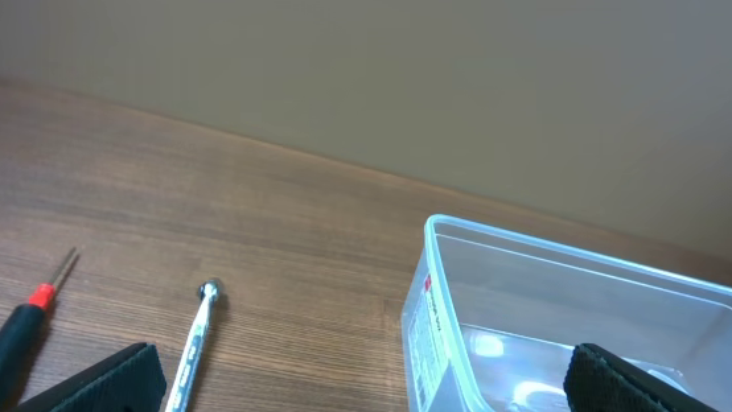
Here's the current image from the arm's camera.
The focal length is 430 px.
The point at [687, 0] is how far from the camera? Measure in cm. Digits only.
51.5
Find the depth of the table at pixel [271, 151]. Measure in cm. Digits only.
58.3
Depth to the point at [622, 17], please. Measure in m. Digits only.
0.525
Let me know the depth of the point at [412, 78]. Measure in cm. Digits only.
56.1
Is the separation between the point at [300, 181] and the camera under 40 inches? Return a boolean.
True
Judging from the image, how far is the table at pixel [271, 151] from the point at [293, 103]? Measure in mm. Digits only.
70
